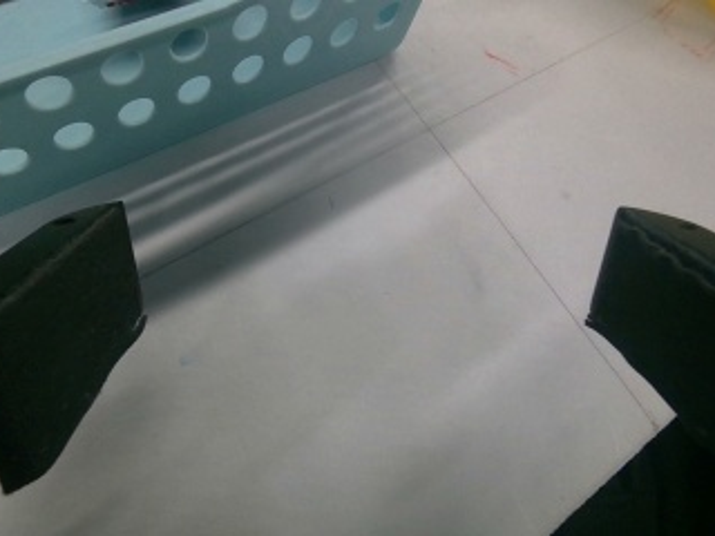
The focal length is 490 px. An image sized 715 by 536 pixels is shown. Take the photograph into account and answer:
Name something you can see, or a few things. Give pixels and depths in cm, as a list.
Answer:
- basket (83,101): 9.9 cm

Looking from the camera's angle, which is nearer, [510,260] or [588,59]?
[510,260]

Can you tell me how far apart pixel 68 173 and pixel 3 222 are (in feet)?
0.07

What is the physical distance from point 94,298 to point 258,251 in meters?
0.06

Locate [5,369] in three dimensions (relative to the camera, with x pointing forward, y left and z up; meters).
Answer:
(0.055, 0.042, -0.012)

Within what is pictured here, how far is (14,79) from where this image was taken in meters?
0.08

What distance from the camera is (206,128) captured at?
0.14 m

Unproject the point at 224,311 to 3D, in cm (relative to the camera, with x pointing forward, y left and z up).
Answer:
(12.4, 3.5, -1.1)

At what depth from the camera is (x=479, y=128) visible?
16.1 centimetres

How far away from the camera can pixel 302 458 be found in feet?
0.38

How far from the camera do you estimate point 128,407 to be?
112mm

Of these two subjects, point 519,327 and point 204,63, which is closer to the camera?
point 204,63

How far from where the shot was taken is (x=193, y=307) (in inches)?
4.85

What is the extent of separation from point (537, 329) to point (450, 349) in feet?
0.09

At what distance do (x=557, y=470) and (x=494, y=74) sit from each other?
0.13 m

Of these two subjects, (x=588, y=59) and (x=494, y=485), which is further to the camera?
(x=588, y=59)

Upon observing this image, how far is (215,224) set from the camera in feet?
0.43

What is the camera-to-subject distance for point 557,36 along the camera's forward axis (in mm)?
182
